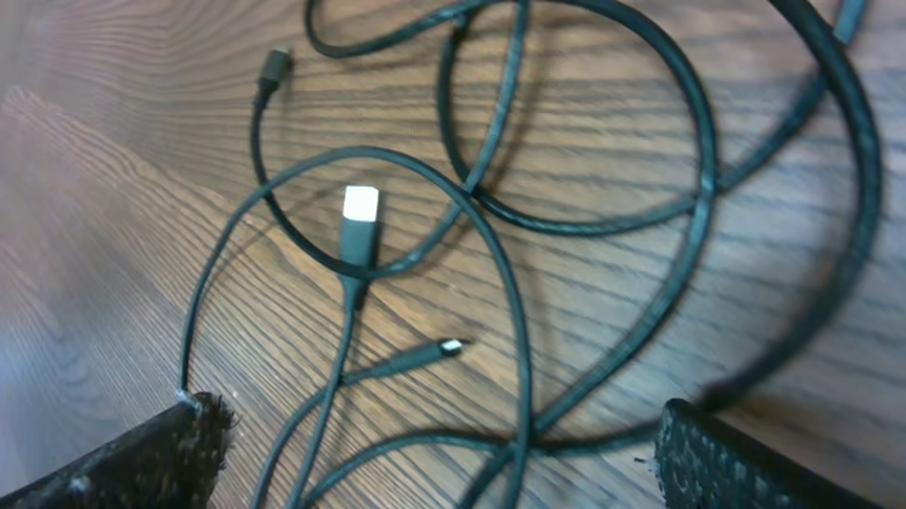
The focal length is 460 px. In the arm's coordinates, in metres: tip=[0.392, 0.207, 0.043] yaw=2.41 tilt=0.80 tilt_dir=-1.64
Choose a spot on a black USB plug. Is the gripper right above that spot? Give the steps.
Black USB plug: at (360, 233)
Going straight down, the gripper lands at: (540, 394)
Error right in the picture: about -0.072 m
Error up in the picture: about 0.056 m
Picture right, in the arm's axes = (cos(yaw), sin(yaw)) = (cos(2.41), sin(2.41)) = (-0.744, 0.668)
Picture up, in the arm's axes = (-sin(yaw), cos(yaw)) = (-0.668, -0.744)
Move = error right * picture right + error up * picture up = -0.072 * (-0.744, 0.668) + 0.056 * (-0.668, -0.744) = (0.016, -0.090) m
Goal = tip + move = (0.392, 0.207) + (0.016, -0.090) = (0.408, 0.117) m
Distance to move = sqrt(0.016^2 + (-0.090)^2) = 0.091 m
Lined up (within 0.02 m)? 0.091 >= 0.02, so no
